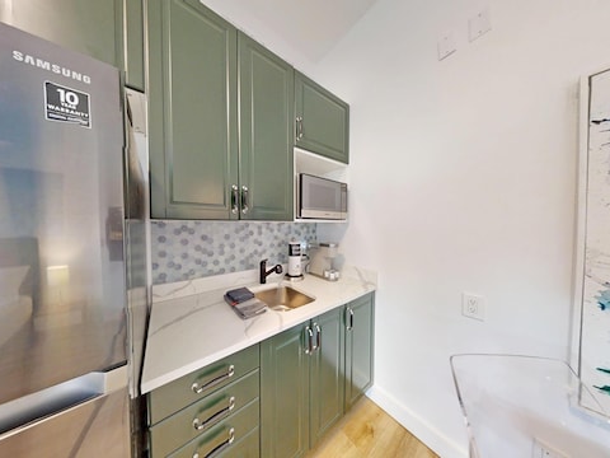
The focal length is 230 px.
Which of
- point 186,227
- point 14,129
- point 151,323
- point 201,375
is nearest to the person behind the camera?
point 14,129

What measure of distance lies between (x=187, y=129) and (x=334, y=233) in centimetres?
130

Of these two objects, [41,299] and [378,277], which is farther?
[378,277]

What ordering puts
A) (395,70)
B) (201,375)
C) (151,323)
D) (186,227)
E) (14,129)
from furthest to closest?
(395,70)
(186,227)
(151,323)
(201,375)
(14,129)

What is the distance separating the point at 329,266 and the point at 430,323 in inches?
27.8

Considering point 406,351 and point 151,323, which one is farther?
point 406,351

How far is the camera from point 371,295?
5.46 ft

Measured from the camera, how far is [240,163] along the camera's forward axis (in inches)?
45.5

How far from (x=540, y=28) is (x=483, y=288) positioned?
114 cm

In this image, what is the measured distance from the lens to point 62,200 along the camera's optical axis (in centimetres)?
37

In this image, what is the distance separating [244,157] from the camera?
117 centimetres

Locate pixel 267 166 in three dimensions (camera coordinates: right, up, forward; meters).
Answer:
(-0.23, 0.35, 1.28)

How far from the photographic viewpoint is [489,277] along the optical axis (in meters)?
1.23

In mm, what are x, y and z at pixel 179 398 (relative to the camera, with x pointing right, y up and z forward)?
(-417, -552, 722)

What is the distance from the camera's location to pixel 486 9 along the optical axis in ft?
3.93

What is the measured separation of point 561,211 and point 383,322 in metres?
1.06

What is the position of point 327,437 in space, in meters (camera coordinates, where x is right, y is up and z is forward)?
(0.11, -1.24, 1.42)

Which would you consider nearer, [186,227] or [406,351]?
[186,227]

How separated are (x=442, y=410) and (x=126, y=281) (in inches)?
67.6

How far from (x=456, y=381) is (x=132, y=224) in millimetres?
1380

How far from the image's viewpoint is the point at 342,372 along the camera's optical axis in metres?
1.42

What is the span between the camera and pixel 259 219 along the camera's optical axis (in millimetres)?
1265

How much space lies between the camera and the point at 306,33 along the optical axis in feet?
5.88
